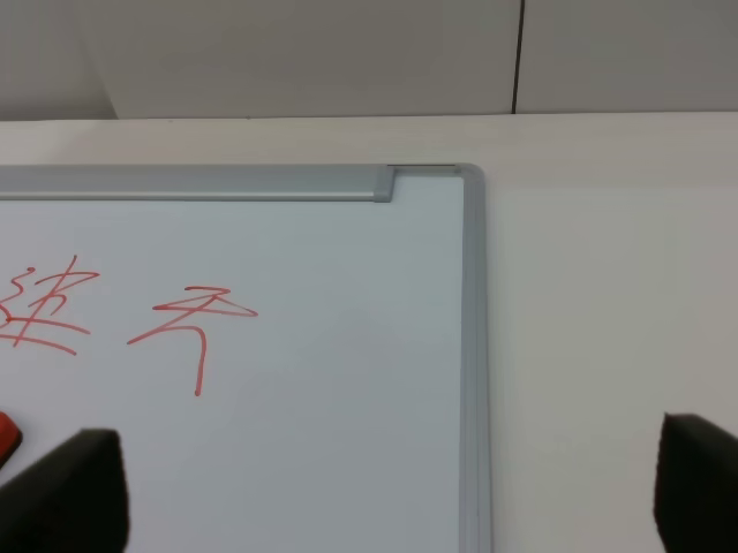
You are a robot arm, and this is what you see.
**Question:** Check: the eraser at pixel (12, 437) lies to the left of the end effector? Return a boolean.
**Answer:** true

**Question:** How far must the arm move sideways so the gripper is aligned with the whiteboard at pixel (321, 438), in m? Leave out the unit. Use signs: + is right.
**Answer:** -0.025

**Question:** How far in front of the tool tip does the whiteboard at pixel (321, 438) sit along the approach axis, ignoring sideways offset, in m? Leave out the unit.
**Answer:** 0.256

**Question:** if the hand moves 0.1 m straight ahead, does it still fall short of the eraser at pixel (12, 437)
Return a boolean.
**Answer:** true

